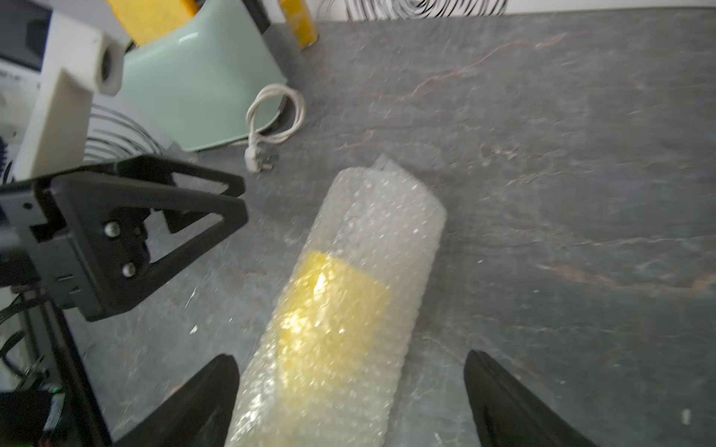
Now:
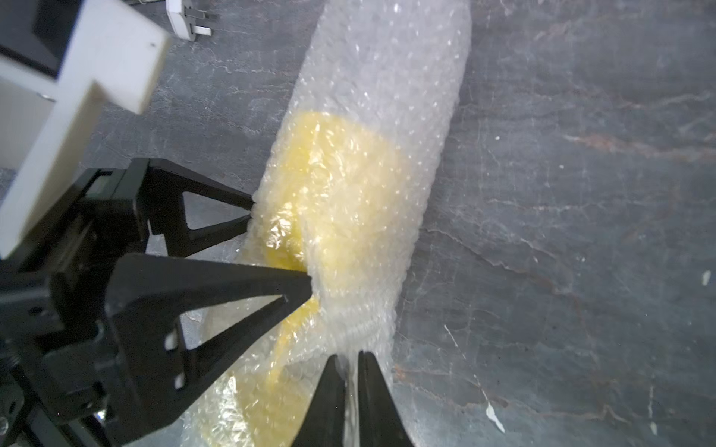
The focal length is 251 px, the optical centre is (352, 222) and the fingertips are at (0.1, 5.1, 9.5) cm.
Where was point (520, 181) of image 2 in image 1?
[500, 301]
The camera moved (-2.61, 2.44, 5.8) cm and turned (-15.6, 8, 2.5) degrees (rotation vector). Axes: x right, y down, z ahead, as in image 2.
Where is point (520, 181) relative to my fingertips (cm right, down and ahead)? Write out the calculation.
Same point in image 1: (500, 301)
Lens distortion: small
Without the rotation = (500, 301) rotated by (15.6, -8, -2.5) degrees = (453, 222)
Shift in x = 453 - 520 = -67 px
Pixels from centre = 453 - 352 = 101 px
Depth = (focal length * move right - pixels from centre * move ahead) / shift = (251 * (-2.61) - 101 * 5.8) / (-67) = (-655.11 - 585.8) / (-67) = -1240.91 / (-67) = 18.5 cm
Right of the camera: about 12.5 cm
Down from the camera: about -2.8 cm
Offset = (right, down, depth) - fingertips = (12.5, -2.8, 18.5) - (0.1, 5.1, 9.5) = (12.4, -7.9, 9.0) cm
Between the fingers? no
